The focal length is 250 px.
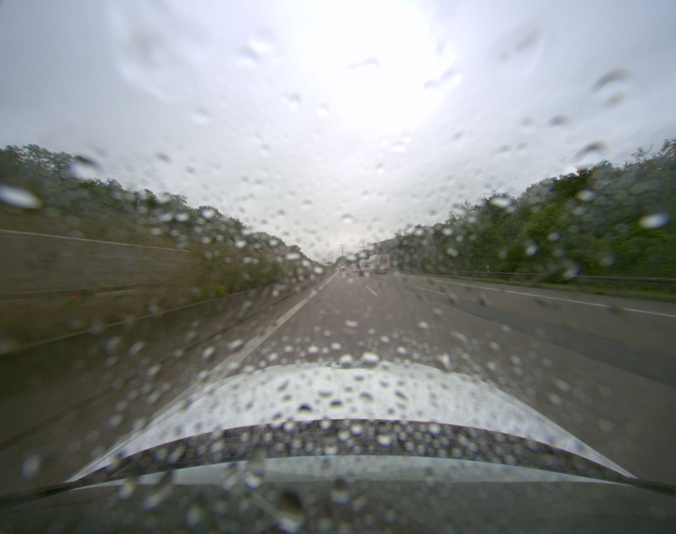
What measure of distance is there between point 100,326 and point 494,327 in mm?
7469

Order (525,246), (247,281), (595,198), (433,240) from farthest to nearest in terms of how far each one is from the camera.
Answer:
(433,240)
(595,198)
(525,246)
(247,281)

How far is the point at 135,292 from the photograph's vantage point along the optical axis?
4.67 m

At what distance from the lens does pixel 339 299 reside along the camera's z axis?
40.4ft

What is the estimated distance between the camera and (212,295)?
635 cm

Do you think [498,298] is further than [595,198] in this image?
No

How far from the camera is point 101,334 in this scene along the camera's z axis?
3.33 m

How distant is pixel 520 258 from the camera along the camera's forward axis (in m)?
25.4

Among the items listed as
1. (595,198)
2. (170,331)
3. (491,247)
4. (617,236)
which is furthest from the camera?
(595,198)

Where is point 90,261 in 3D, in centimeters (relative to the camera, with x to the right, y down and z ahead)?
(-368, -5, 369)

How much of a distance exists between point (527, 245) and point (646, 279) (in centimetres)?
1262

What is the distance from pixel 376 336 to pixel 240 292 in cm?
452

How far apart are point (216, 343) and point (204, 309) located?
924 mm

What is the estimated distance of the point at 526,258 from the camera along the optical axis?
76.9ft

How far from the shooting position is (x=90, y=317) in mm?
4248

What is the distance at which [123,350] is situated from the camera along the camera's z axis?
365cm

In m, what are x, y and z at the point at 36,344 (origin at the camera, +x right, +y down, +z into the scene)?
(-3.69, 0.94, 3.05)

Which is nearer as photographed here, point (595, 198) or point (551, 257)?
point (551, 257)

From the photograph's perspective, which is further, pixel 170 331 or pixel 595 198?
pixel 595 198

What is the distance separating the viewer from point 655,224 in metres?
13.9

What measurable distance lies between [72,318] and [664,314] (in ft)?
43.6

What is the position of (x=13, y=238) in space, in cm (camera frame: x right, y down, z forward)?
(-356, -28, 273)

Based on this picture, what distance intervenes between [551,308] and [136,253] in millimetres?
11768
